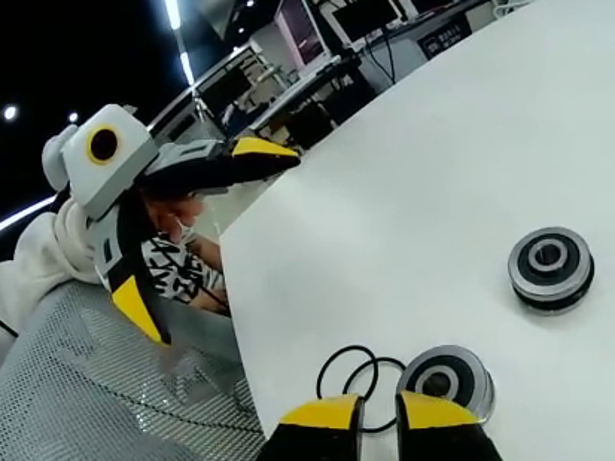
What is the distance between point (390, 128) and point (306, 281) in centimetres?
26.5

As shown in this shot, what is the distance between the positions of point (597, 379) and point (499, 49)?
55.7 centimetres

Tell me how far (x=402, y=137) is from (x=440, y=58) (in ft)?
1.253

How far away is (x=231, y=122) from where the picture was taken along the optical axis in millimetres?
3853

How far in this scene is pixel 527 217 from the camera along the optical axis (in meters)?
0.154

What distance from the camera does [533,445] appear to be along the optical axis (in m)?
0.074

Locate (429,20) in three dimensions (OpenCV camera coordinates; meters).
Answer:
(0.735, -1.437, 1.659)

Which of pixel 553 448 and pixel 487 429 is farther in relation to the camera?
pixel 487 429

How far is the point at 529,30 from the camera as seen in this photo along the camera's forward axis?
415 mm

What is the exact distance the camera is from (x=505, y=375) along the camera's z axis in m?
0.104

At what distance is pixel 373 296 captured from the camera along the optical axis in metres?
0.199

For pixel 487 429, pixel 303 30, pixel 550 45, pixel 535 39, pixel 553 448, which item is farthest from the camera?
pixel 303 30

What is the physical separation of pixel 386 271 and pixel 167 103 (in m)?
5.917

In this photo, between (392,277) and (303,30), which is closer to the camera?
(392,277)

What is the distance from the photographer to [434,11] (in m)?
1.855

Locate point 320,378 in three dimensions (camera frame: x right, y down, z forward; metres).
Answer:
(0.006, 0.089, 0.177)

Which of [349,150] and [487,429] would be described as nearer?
[487,429]

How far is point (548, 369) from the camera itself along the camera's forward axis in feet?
0.300

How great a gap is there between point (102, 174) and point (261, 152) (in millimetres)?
125

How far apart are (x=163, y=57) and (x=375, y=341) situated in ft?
17.083

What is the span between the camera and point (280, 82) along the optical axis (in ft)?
14.452

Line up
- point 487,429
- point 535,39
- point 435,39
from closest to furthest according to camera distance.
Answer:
point 487,429 < point 535,39 < point 435,39

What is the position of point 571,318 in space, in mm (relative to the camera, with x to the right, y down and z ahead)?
(113, 38, 98)
